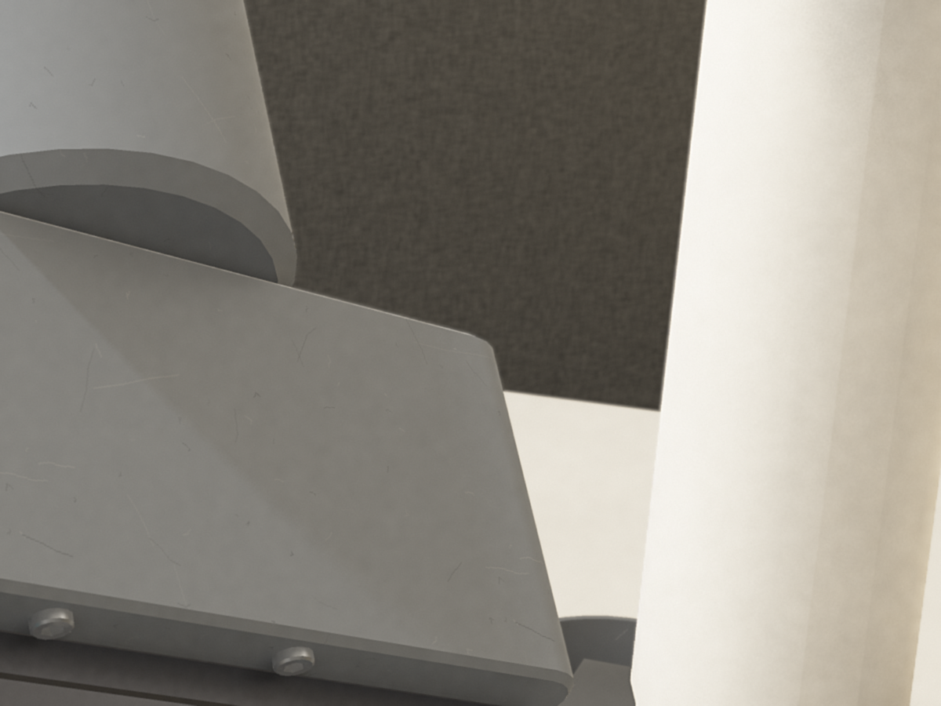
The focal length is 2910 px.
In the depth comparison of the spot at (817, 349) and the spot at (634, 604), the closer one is the spot at (817, 349).
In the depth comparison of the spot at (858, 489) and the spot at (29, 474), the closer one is the spot at (29, 474).
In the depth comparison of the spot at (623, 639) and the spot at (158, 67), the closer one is the spot at (158, 67).
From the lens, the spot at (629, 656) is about 41.6 inches away.
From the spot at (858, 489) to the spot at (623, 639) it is 16.4 inches.
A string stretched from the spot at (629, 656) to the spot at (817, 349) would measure 17.0 inches.
